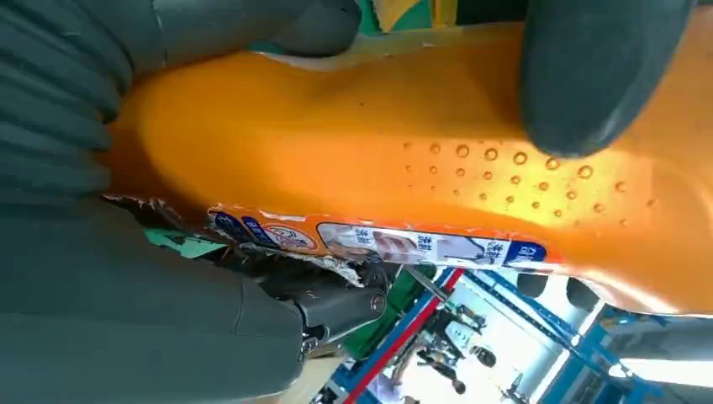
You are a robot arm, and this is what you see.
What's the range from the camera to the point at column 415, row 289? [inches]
99.6 inches

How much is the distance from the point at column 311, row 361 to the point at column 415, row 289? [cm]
185.2 centimeters

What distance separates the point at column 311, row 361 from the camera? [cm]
76.8 centimeters

